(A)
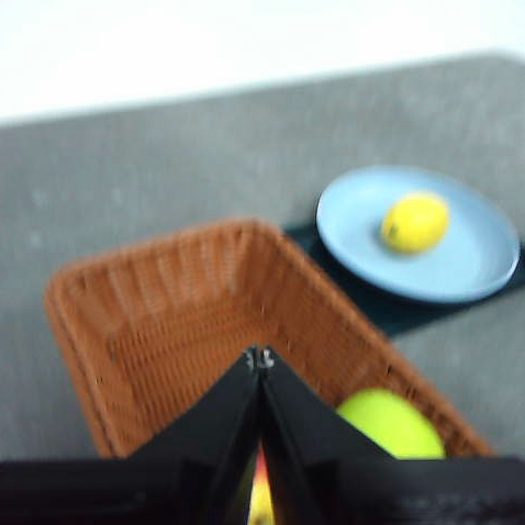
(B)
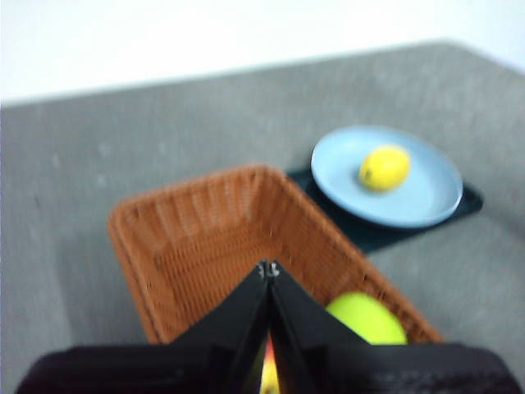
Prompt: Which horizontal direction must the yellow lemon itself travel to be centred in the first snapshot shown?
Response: left

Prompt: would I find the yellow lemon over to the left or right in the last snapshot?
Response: right

